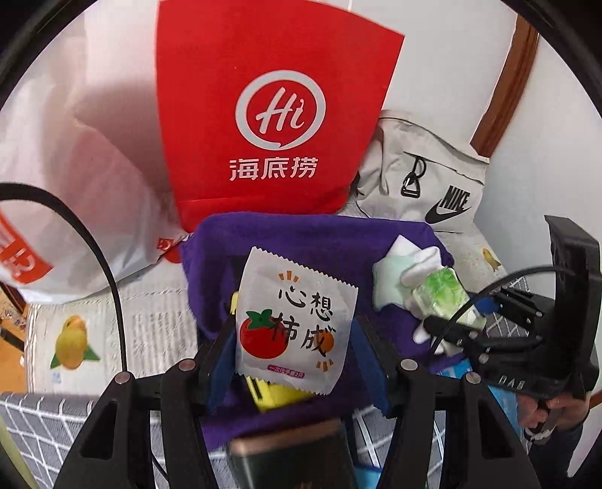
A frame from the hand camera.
> How far does point (360, 427) lie from the point of view of this shot?
1. 13.6 inches 2. 6.8 inches
2
> Of point (394, 173) and point (101, 312), which lies nearer to the camera?
1. point (101, 312) 2. point (394, 173)
1
> So which is further, point (345, 242) or point (402, 285)?
1. point (345, 242) 2. point (402, 285)
1
